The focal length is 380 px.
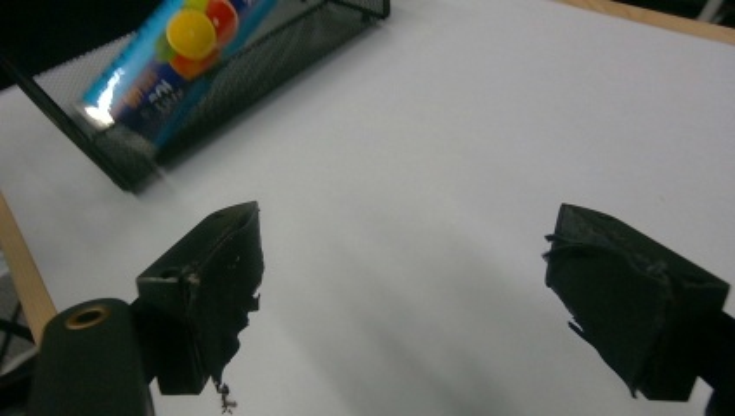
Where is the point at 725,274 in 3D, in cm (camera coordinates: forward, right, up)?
(20.4, 19.5, -3.7)

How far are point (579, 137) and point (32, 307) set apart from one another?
0.39 m

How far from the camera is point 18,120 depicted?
0.38 meters

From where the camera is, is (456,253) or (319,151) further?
(319,151)

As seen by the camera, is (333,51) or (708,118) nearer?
(708,118)

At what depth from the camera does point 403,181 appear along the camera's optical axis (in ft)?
0.89

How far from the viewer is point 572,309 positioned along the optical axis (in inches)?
3.32

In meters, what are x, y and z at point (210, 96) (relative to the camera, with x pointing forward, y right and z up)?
(0.326, -0.136, 0.097)

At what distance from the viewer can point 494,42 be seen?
0.36 meters

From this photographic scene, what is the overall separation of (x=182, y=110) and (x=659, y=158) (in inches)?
13.83

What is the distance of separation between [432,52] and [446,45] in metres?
0.02

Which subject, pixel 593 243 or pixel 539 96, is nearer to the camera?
pixel 593 243

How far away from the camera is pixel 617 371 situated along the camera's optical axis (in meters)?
0.07

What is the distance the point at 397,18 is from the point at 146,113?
27.8cm

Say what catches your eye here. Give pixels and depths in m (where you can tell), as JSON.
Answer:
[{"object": "tube", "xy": [163, 59], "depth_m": 0.272}, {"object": "mesh", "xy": [260, 73]}]

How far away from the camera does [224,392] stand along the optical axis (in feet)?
0.62

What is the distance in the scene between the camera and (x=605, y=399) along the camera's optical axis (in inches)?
6.88

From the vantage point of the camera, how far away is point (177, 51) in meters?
0.27
